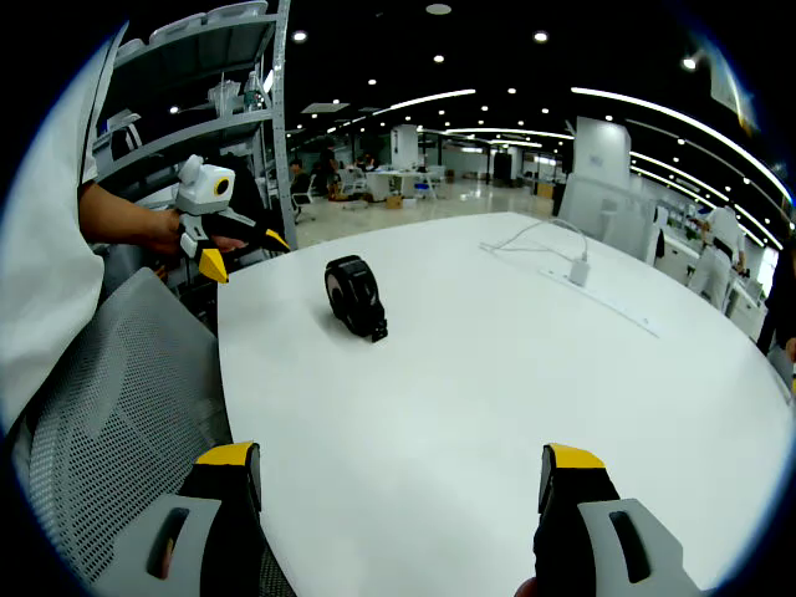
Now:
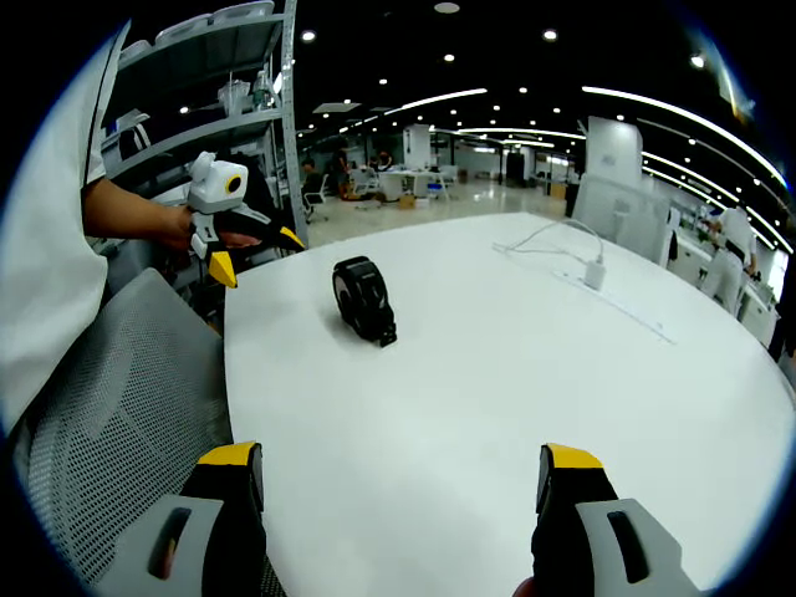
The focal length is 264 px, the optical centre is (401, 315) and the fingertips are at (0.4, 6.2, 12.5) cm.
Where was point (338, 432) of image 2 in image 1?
[335, 425]
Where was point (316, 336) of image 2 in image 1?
[309, 333]
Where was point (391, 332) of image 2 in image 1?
[382, 327]
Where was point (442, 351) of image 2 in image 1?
[432, 346]
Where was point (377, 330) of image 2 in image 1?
[368, 326]
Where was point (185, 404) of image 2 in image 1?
[181, 402]
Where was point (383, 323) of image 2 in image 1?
[374, 320]
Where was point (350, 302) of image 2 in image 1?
[342, 300]
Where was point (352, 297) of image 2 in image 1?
[344, 295]
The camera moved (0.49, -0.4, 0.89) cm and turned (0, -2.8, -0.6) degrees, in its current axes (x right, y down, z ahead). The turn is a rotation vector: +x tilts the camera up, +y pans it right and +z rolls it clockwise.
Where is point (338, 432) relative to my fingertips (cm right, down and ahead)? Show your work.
In image 1: (335, 425)
Lens distortion: small
Corrected for the turn = (335, 425) rotated by (0, 2.8, 0.6) degrees = (347, 423)
Shift in x = 347 - 338 = 9 px, too small to triangulate
Estimated depth ~ 20.0 cm
Right of the camera ~ -5.2 cm
Down from the camera ~ 9.7 cm
Offset = (right, down, depth) - fingertips = (-5.2, 9.7, 20.0) - (0.4, 6.2, 12.5) = (-5.6, 3.5, 7.5) cm
Is that point where the fingertips would close? no
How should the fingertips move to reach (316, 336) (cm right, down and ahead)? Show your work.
In image 1: (309, 333)
Lens distortion: small
Corrected for the turn = (309, 333) rotated by (0, 2.8, 0.6) degrees = (323, 332)
Shift in x = 323 - 316 = 7 px, too small to triangulate
Estimated depth ~ 31.1 cm
Right of the camera ~ -10.3 cm
Down from the camera ~ 2.6 cm
Offset = (right, down, depth) - fingertips = (-10.3, 2.6, 31.1) - (0.4, 6.2, 12.5) = (-10.7, -3.6, 18.6) cm
Is that point where the fingertips would close? no
